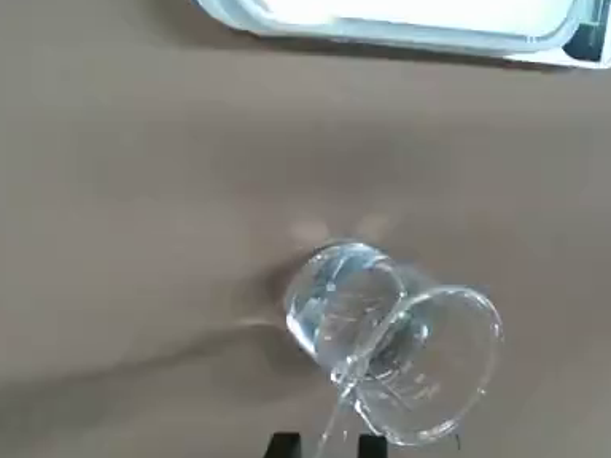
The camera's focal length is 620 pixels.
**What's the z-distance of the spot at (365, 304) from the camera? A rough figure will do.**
About 23 centimetres.

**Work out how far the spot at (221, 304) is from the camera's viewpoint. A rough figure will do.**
About 24 centimetres.

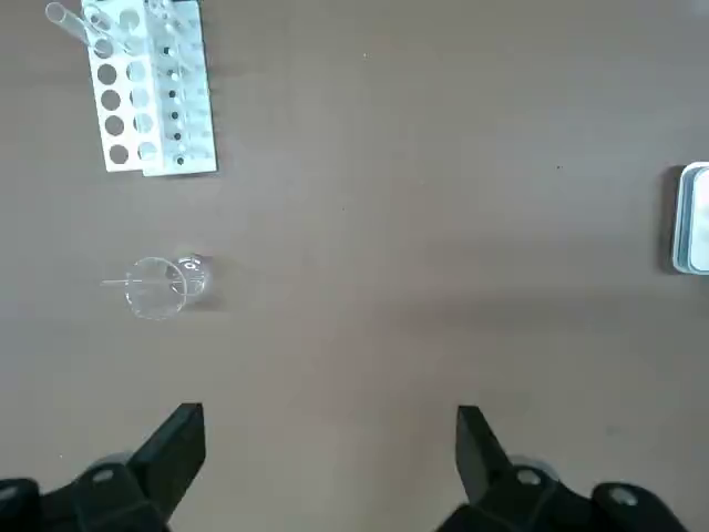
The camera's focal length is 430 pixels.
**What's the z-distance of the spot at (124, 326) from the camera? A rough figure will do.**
About 63 centimetres.

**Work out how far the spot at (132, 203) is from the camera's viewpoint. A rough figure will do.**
About 60 centimetres.

